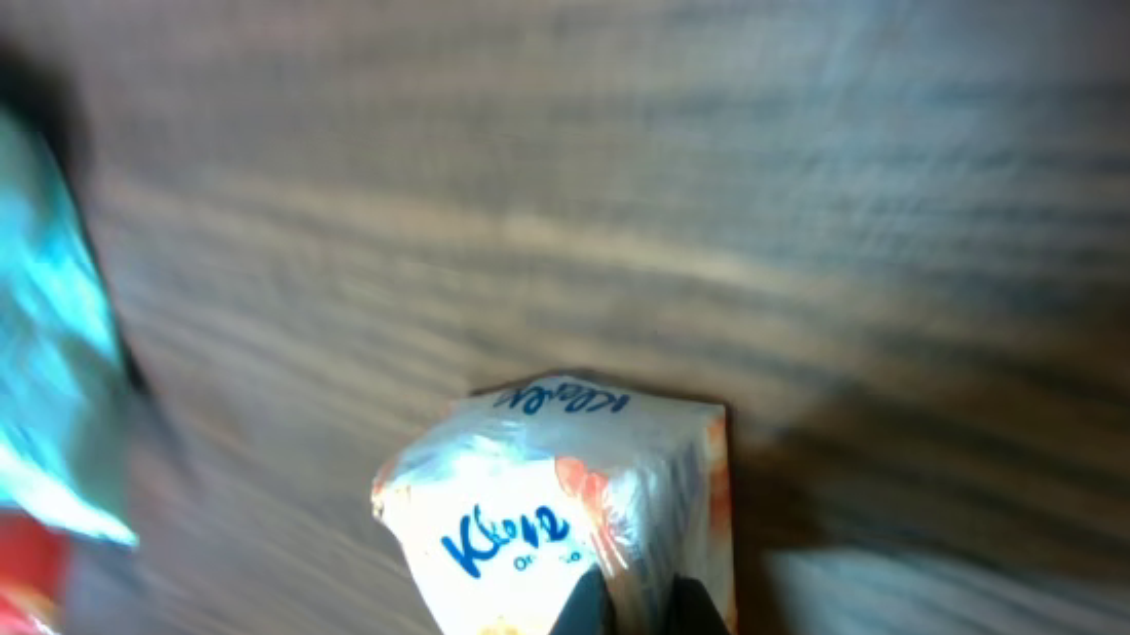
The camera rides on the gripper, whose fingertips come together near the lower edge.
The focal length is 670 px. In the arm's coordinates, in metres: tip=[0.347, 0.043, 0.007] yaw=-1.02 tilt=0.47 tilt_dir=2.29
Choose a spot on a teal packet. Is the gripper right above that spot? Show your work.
Teal packet: at (66, 391)
Going straight down, the gripper lands at: (649, 611)
Offset right in the image ≈ -0.169 m
Offset up in the image ≈ -0.011 m (measured in the arm's xy plane; from this camera angle, the point appears above the landing spot)
Image right, in the arm's axes = (cos(yaw), sin(yaw)) = (cos(-1.02), sin(-1.02)) = (0.523, -0.852)
Image up, in the arm's axes = (-sin(yaw), cos(yaw)) = (0.852, 0.523)
Move = offset right × image right + offset up × image up = -0.169 × (0.523, -0.852) + (-0.011) × (0.852, 0.523) = (-0.098, 0.138) m
Target = tip + move = (0.347, 0.043) + (-0.098, 0.138) = (0.249, 0.181) m
Length of the move = √((-0.098)² + 0.138²) = 0.169 m
Lined up (within 0.02 m)? 0.169 ≥ 0.02, so no
